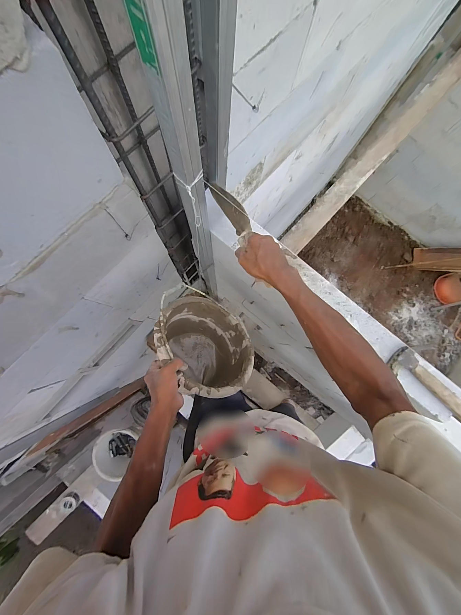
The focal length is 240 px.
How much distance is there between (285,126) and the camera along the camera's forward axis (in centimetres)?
83.8

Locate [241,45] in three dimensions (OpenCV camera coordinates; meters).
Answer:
(0.019, -0.454, 0.413)

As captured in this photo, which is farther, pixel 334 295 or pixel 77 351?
pixel 77 351

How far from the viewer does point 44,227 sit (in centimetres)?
36.8

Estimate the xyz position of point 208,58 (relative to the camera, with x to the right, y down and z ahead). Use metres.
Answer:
(-0.033, -0.367, 0.352)

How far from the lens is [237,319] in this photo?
746 millimetres

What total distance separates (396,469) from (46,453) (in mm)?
1983

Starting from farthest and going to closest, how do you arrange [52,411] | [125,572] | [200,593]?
[52,411], [125,572], [200,593]

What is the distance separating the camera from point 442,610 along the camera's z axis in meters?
0.153

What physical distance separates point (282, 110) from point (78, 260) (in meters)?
0.724

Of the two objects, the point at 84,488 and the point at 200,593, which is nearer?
the point at 200,593

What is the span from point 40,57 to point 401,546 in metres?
0.543

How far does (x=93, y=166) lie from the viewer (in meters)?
0.352

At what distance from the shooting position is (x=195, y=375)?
772mm

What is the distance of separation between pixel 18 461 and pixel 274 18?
194.8 cm

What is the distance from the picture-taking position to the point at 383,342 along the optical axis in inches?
24.27

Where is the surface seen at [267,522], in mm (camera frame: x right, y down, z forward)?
(35, 204, 226)

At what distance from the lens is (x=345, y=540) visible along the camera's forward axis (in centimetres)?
20.3

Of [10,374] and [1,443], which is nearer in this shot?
[10,374]

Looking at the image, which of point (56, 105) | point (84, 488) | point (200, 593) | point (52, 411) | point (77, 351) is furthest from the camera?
point (84, 488)

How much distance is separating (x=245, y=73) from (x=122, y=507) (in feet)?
2.680

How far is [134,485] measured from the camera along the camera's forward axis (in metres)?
0.404

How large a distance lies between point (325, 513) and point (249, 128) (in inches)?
31.03
